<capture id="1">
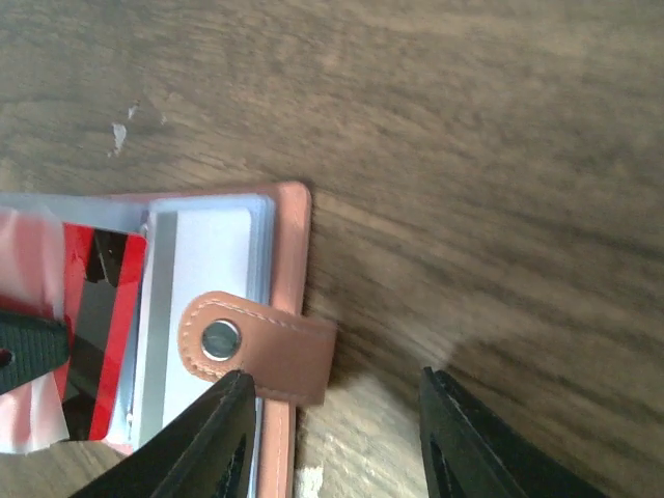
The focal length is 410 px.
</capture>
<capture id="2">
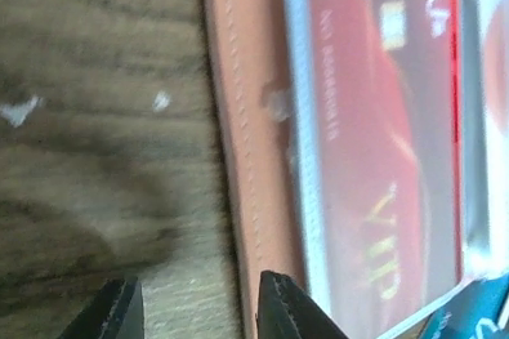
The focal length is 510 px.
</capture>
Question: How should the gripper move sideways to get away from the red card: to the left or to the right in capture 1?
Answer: right

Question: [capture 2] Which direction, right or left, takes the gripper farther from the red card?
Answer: left

